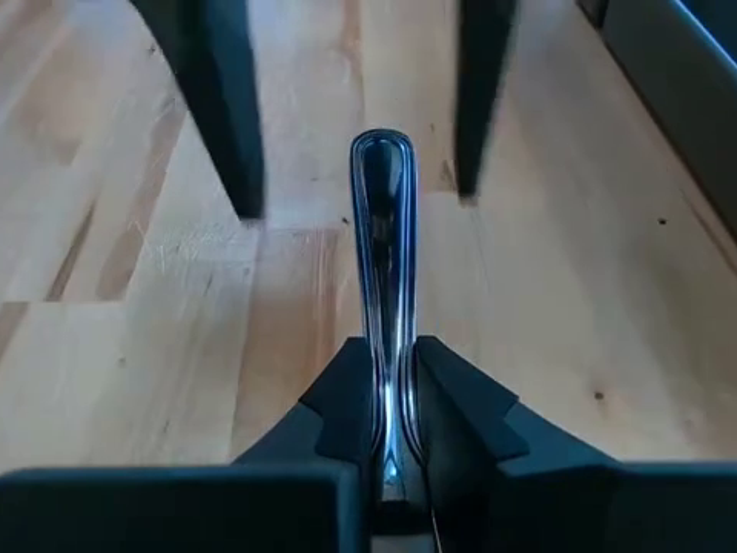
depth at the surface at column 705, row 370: 6.3 inches
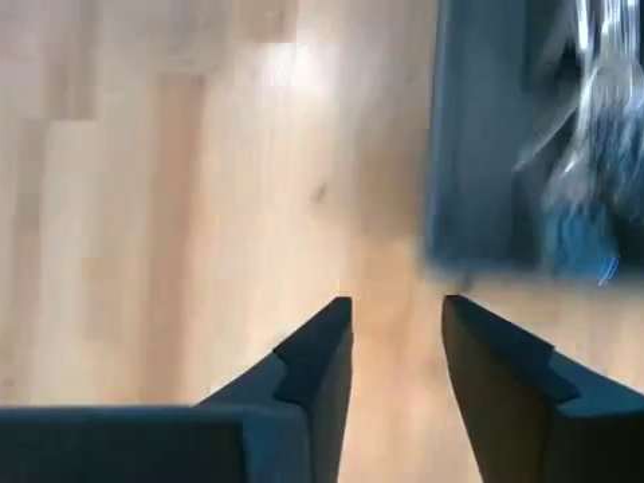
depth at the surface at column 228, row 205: 10.7 inches
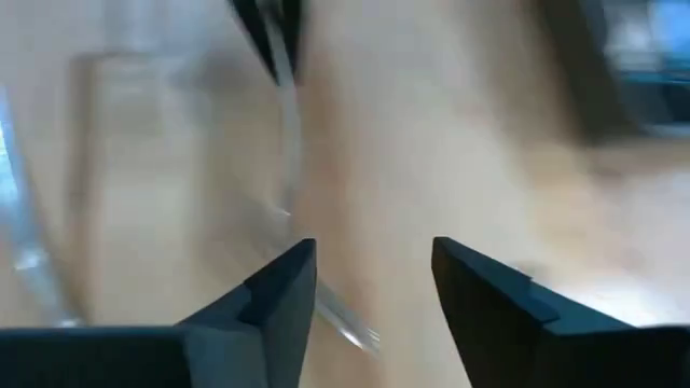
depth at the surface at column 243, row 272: 5.8 inches
